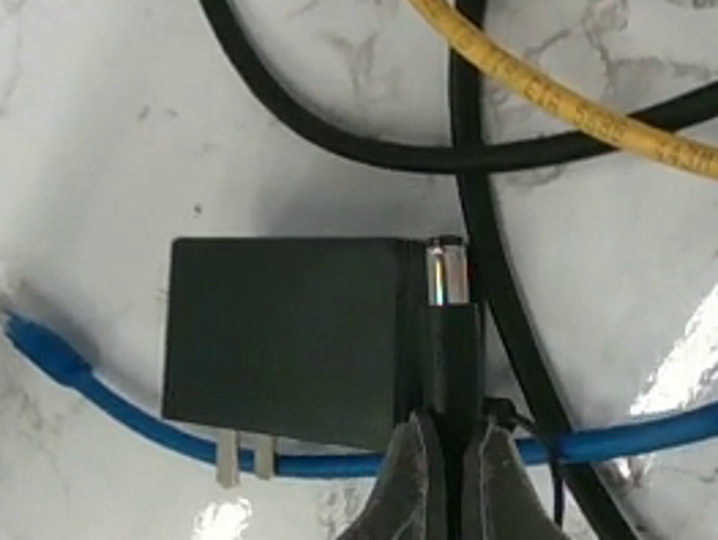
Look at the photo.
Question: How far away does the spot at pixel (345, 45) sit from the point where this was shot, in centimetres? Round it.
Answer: 26 cm

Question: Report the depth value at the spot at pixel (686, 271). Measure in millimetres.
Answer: 205 mm

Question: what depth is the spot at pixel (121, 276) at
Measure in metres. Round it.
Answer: 0.32 m

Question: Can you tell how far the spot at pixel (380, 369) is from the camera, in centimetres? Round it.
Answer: 22 cm

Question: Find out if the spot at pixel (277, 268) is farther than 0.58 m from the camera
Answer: nope

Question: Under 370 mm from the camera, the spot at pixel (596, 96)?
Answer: yep

